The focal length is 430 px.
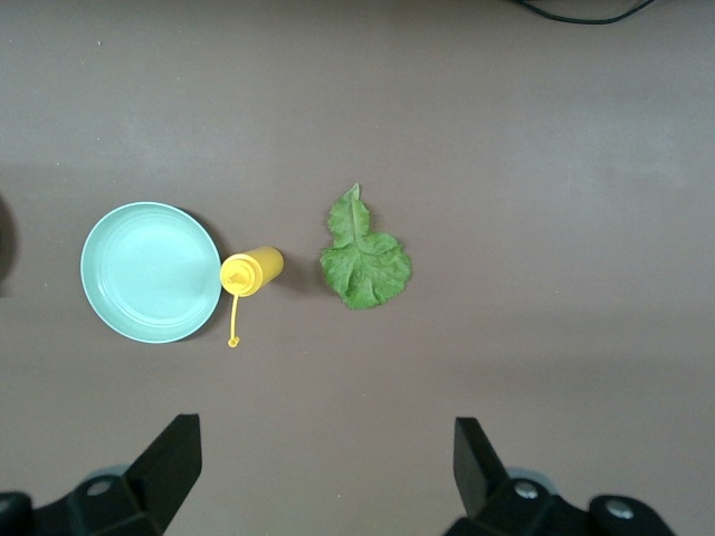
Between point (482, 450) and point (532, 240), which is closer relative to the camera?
point (482, 450)

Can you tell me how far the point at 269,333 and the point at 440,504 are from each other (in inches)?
14.66

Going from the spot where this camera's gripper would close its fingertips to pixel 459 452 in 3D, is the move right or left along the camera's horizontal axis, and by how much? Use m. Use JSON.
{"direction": "right", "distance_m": 0.043}

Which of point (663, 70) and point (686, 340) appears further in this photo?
point (686, 340)

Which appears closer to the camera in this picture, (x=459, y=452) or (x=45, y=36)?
(x=459, y=452)

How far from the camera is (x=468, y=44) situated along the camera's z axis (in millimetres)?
564

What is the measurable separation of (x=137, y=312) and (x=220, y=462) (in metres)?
0.263

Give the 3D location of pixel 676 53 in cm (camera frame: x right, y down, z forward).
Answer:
(41.4, -28.4, 56.1)

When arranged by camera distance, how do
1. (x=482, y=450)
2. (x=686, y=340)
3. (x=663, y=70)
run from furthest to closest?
(x=686, y=340) → (x=663, y=70) → (x=482, y=450)

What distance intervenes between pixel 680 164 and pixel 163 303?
2.437 ft

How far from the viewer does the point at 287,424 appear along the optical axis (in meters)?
0.650

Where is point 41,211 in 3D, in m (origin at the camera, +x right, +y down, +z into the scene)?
(-0.456, -0.084, 0.613)

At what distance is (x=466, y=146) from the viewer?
584 mm

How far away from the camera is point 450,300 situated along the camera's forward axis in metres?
0.615

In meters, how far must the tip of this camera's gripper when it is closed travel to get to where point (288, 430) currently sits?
0.530

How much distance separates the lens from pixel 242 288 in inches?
18.36

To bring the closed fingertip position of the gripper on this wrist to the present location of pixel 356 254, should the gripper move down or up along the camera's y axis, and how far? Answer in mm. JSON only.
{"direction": "up", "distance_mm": 82}

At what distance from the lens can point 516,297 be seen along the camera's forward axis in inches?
24.07

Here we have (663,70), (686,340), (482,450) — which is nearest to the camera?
(482,450)

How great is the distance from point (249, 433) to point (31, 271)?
0.399 m

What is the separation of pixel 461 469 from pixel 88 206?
2.133 feet

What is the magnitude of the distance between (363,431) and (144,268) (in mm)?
398

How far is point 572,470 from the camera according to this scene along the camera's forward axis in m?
0.648

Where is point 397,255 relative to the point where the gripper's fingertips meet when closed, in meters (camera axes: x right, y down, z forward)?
(0.062, -0.080, 0.436)

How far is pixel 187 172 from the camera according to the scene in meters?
0.599

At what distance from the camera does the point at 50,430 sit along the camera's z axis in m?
0.662

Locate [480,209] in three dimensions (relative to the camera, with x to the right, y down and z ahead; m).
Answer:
(0.166, -0.084, 0.595)
